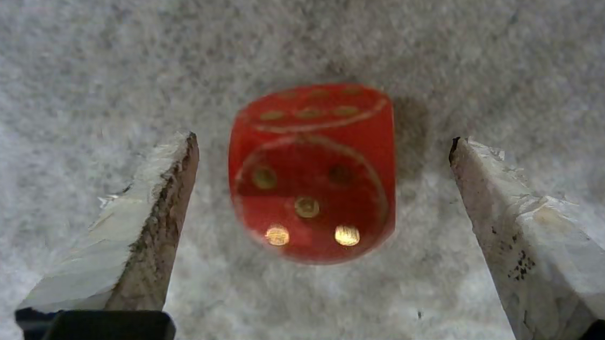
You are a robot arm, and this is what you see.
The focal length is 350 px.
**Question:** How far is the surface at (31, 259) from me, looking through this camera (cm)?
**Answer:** approximately 23.7 centimetres

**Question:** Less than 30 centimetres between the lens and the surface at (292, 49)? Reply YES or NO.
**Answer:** YES

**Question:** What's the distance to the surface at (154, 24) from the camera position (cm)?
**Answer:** approximately 14.3 centimetres

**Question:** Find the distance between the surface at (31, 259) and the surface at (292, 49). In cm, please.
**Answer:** approximately 23.8 centimetres

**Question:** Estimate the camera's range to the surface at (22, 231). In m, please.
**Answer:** approximately 0.226 metres

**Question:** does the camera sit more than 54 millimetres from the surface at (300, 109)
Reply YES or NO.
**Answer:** YES

